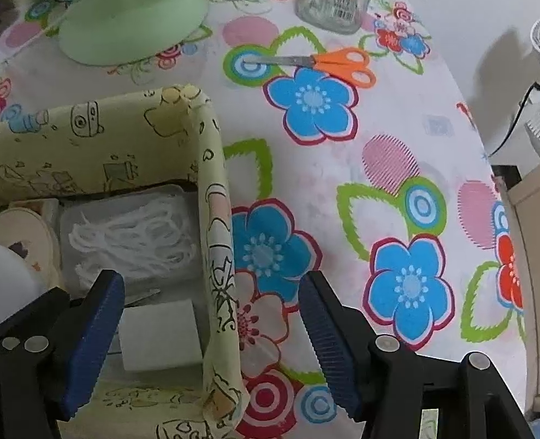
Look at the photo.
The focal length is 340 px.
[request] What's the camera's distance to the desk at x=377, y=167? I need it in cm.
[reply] ~26.1 cm
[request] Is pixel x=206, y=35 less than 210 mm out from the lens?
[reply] no
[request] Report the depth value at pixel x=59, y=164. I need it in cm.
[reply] ~17.0 cm
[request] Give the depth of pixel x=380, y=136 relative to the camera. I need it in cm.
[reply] ~27.2 cm
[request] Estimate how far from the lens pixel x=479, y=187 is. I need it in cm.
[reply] ~26.8 cm
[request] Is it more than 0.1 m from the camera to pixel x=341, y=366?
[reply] no
